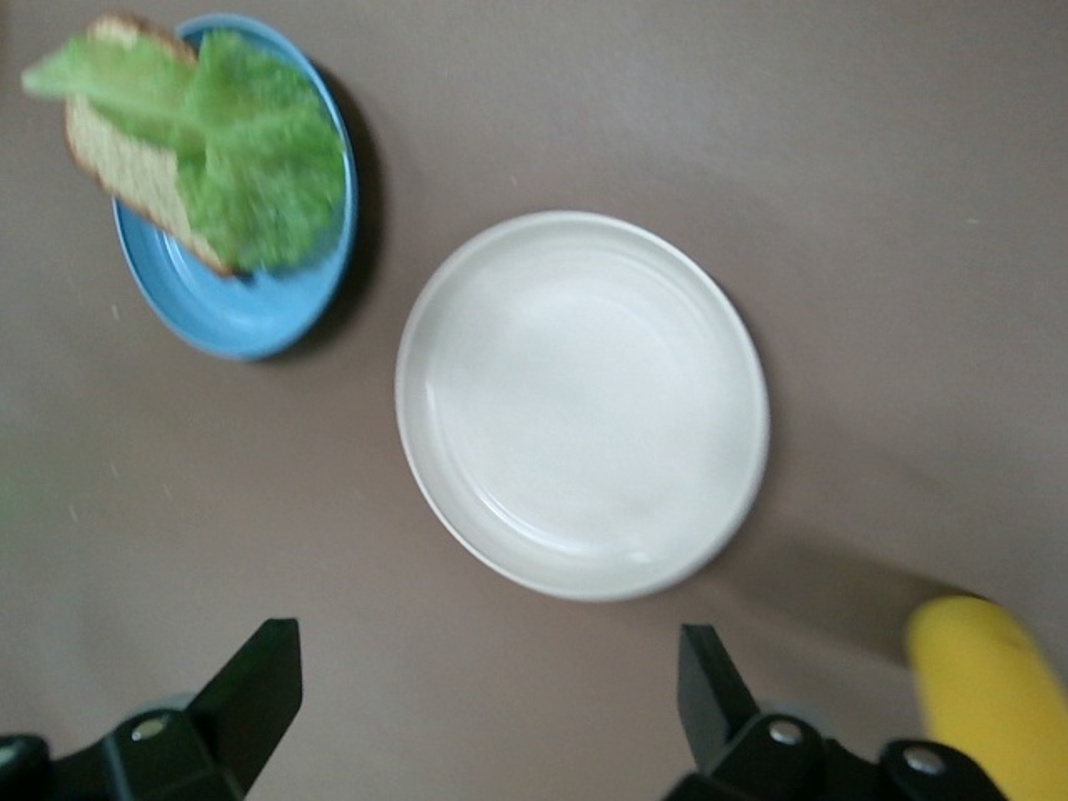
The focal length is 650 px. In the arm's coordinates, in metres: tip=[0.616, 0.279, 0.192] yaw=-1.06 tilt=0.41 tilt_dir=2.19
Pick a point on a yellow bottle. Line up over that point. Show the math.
Yellow bottle: pixel (993, 695)
Going straight down, the gripper lands at: (655, 465)
Gap right in the picture ≈ 0.138 m
Gap up in the picture ≈ -0.055 m
Picture right, in the arm's axes = (cos(yaw), sin(yaw)) = (cos(-1.06), sin(-1.06)) = (0.489, -0.872)
Picture up, in the arm's axes = (-sin(yaw), cos(yaw)) = (0.872, 0.489)
Move = gap right * picture right + gap up * picture up = 0.138 * (0.489, -0.872) + (-0.055) * (0.872, 0.489) = (0.020, -0.147) m
New position = tip + move = (0.616, 0.279) + (0.020, -0.147) = (0.636, 0.132) m
Distance to move = sqrt(0.020^2 + (-0.147)^2) = 0.148 m
Lined up before moving (within 0.02 m)? 0.148 >= 0.02, so no
